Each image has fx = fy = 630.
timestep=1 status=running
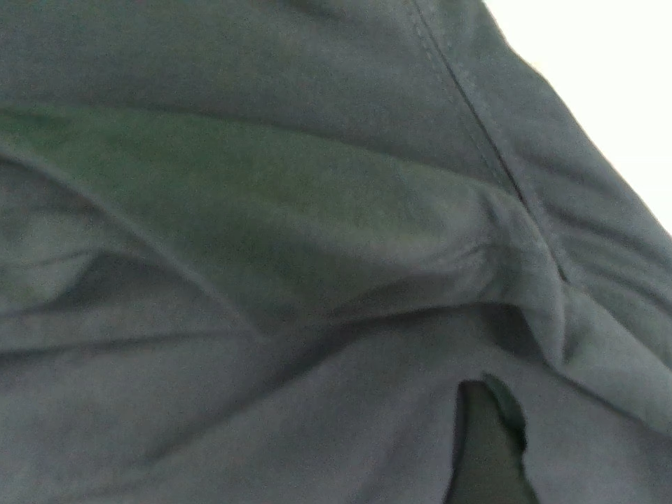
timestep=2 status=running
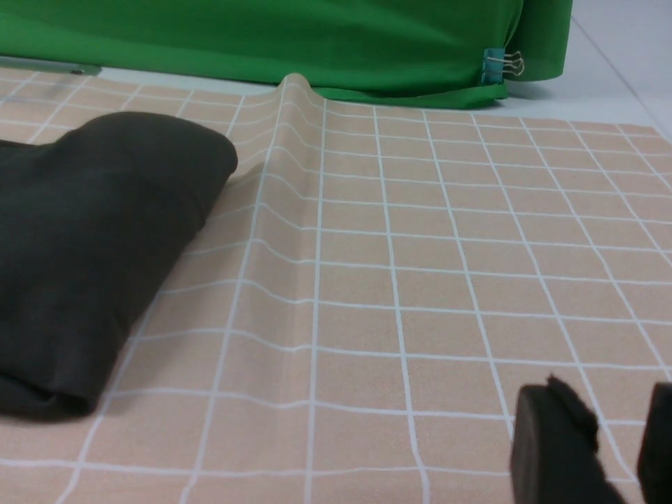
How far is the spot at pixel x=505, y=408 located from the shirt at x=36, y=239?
Approximately 23.8 cm.
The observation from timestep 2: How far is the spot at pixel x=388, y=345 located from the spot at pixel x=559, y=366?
Approximately 9.1 cm.
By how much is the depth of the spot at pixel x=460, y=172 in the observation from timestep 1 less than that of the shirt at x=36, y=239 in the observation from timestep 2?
13.6 cm.
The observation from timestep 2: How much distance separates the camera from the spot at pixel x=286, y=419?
Approximately 29.3 cm.
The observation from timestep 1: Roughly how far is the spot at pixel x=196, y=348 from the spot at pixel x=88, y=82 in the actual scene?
Approximately 7.4 cm.
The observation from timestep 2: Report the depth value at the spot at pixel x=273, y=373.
Approximately 31.7 cm.
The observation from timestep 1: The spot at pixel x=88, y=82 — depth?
Approximately 16.9 cm.
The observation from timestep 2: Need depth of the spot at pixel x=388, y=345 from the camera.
Approximately 33.7 cm.
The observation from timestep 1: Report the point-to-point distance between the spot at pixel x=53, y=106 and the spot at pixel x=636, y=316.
Approximately 17.2 cm.
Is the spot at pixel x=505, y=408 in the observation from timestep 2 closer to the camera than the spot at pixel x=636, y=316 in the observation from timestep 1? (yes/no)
No.
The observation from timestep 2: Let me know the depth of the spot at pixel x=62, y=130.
Approximately 52.4 cm.
